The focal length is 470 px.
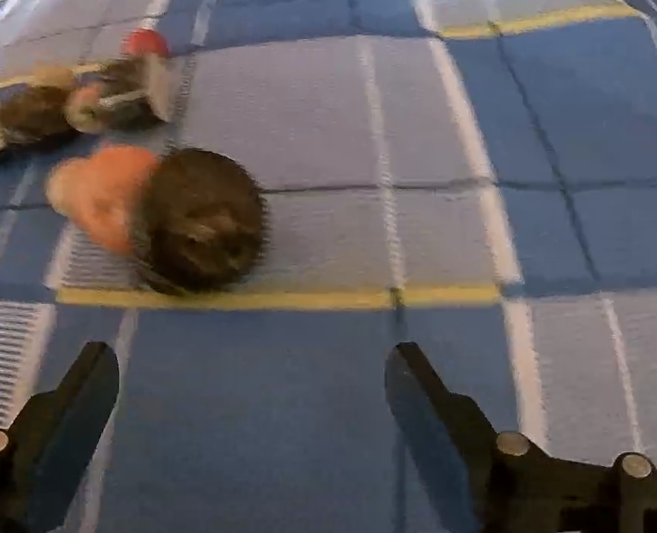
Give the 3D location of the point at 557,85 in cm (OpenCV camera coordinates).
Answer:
(12.1, -8.8, 20.7)

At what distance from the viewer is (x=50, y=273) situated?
167mm

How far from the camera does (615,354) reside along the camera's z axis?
140 mm

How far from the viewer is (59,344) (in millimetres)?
150

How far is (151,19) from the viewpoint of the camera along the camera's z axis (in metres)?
0.259

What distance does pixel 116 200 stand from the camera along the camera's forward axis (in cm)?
13.9

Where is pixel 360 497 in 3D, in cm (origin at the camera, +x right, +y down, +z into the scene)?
(1.1, 6.7, 12.4)

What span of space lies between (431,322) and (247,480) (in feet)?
0.248

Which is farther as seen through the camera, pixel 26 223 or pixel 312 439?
pixel 26 223

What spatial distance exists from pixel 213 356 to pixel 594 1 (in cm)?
26.5

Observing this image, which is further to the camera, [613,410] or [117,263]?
[117,263]

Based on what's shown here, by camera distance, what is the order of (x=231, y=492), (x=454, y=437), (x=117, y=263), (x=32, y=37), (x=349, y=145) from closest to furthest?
1. (x=454, y=437)
2. (x=231, y=492)
3. (x=117, y=263)
4. (x=349, y=145)
5. (x=32, y=37)

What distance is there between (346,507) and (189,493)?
1.81 inches

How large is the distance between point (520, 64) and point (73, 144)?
0.776 ft

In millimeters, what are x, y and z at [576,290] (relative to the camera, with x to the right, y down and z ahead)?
(91, 11, 153)

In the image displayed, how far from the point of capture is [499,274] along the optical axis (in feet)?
0.521

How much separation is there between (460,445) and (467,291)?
8.5cm

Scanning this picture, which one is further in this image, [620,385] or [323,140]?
[323,140]

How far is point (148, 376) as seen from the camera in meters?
0.144

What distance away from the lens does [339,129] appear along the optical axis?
19.9cm

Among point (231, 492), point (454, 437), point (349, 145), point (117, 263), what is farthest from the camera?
point (349, 145)

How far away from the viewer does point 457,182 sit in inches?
7.11

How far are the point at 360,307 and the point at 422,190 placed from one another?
2.19 inches
